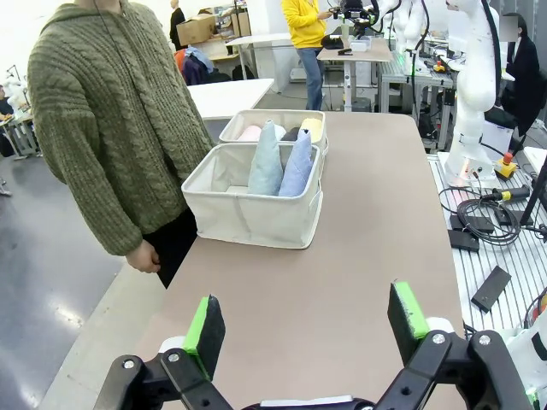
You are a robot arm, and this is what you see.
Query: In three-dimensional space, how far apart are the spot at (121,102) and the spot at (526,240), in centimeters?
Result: around 117 centimeters
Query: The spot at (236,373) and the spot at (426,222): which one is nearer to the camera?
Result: the spot at (236,373)
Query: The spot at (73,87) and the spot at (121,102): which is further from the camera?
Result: the spot at (121,102)
